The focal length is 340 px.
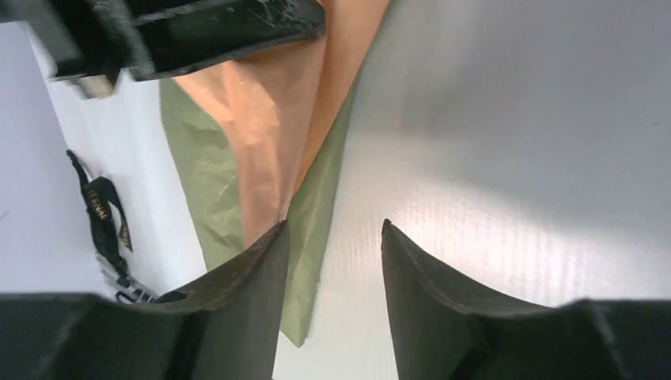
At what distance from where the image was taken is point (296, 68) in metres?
0.155

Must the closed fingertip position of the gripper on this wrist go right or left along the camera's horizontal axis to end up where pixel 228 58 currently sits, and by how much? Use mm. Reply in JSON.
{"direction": "left", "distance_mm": 45}

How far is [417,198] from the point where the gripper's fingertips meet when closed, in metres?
0.052

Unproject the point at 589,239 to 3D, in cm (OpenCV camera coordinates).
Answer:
(9.9, 1.9, 13.3)

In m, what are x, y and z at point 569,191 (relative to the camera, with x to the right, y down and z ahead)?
(0.090, 0.001, 0.132)

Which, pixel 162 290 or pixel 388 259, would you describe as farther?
pixel 162 290

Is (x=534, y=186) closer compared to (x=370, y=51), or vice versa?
(x=534, y=186)

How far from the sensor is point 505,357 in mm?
48

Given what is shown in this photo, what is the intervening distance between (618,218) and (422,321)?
0.097 metres

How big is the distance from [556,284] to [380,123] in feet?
0.357

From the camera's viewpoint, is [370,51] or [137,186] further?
[137,186]

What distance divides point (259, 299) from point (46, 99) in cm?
75.2

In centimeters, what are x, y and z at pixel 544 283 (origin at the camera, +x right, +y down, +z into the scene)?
(9.0, 4.1, 14.9)

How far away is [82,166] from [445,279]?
67.6 centimetres

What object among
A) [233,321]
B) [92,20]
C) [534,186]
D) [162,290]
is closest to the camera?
[233,321]

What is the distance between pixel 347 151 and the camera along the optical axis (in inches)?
7.75

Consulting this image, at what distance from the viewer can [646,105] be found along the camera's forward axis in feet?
0.362

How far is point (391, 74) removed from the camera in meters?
0.164

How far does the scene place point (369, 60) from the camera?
170 mm

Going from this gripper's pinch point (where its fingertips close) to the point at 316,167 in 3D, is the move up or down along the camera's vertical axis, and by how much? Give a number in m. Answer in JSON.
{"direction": "up", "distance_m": 0.030}

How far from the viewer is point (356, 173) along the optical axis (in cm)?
19.8

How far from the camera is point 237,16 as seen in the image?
0.138 metres

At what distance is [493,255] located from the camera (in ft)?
0.525

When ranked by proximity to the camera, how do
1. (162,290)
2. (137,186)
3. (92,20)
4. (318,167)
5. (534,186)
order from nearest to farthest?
(92,20)
(534,186)
(318,167)
(137,186)
(162,290)

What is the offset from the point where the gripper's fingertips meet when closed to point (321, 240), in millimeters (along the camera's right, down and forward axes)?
(-10, 17, 80)

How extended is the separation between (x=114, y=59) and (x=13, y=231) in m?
0.706

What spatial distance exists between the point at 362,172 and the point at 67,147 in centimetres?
64.0
